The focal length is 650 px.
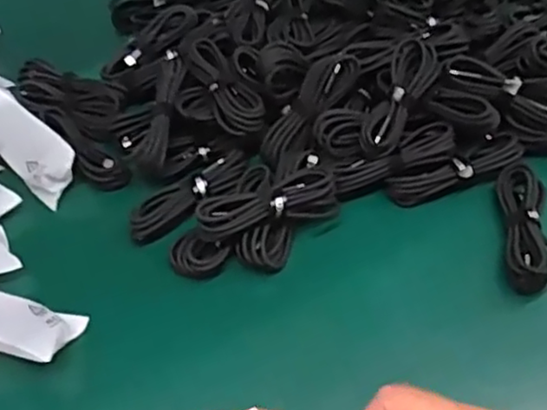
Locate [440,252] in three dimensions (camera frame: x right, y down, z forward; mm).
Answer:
(125, 36, 489)

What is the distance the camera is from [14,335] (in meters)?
0.441

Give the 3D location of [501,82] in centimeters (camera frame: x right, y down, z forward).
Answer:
(18.6, -10.0, 53.7)

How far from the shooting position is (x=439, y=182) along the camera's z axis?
0.518 m

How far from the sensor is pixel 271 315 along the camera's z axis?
0.485 meters

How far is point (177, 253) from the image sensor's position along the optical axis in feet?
1.620

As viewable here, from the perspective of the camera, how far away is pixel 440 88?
0.547 metres

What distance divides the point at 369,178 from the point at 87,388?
26.8cm

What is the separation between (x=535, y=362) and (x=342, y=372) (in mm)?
130

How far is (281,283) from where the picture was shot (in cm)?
49.2

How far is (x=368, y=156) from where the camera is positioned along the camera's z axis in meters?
0.521

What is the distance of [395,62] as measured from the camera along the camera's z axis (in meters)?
0.543

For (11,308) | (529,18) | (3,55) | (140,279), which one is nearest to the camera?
(11,308)

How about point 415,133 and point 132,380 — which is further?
point 415,133

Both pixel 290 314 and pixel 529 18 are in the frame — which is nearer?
pixel 290 314

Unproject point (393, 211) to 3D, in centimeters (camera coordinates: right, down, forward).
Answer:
(9.5, 0.6, 51.9)

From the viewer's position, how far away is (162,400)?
45.5 cm

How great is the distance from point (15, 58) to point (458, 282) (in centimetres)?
193.5

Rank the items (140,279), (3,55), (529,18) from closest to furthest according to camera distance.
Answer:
(140,279) → (529,18) → (3,55)

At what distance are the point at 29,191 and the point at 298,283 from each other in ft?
0.814

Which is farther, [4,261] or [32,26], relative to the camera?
[32,26]

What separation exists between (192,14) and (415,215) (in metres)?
0.299

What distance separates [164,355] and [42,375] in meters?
0.087
